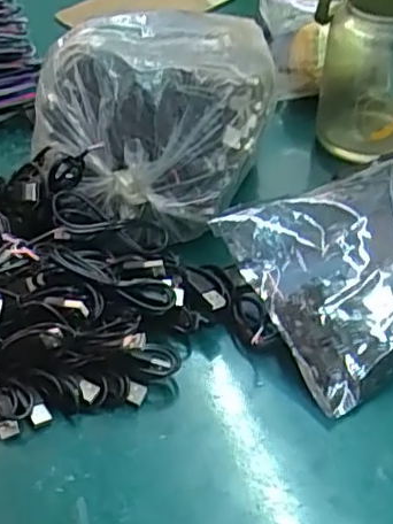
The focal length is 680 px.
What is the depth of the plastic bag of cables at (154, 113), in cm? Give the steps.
Opposite edges: (34, 104), (275, 104)
True span: about 17.9 cm
Apparent span = 275 - 34 = 241 px
Depth = focal length * true span / apparent span = 680 * 17.9 / 241 = 50.5 cm
